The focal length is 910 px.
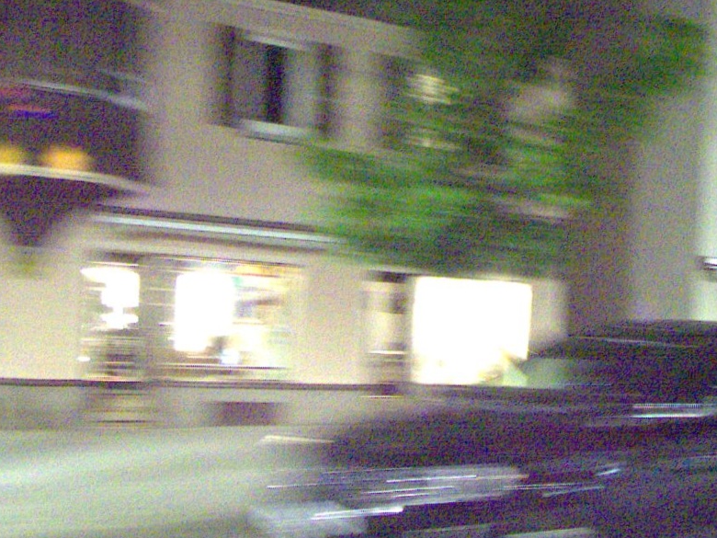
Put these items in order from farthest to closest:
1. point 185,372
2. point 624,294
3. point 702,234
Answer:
1. point 624,294
2. point 702,234
3. point 185,372

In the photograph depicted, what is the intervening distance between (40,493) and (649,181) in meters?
15.5

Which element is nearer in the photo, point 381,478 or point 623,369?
point 381,478

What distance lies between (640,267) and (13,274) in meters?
12.9

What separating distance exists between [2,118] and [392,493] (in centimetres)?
970

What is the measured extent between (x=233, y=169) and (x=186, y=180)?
30.9 inches

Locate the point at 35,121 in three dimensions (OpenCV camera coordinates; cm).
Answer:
(-430, -186, 1228)

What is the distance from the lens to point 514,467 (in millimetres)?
4479

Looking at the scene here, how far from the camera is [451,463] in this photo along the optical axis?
14.8ft

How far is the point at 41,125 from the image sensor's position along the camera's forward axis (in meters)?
12.3

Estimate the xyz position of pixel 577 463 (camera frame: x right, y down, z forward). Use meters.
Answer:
(1.11, 0.94, 4.49)

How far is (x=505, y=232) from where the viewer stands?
7.66 m

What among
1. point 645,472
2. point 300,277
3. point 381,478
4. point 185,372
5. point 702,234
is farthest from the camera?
point 702,234

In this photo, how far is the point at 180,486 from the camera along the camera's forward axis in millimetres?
7847

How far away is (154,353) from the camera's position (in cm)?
1387

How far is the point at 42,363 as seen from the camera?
12956 mm

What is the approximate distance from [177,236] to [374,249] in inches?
264

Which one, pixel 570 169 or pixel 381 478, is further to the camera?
pixel 570 169

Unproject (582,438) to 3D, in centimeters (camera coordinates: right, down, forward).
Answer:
(120, 87, 477)

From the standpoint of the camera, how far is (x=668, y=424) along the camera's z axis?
16.6ft

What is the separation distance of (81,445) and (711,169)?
1376 cm

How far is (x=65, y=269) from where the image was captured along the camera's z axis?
1311cm

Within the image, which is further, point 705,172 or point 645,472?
point 705,172
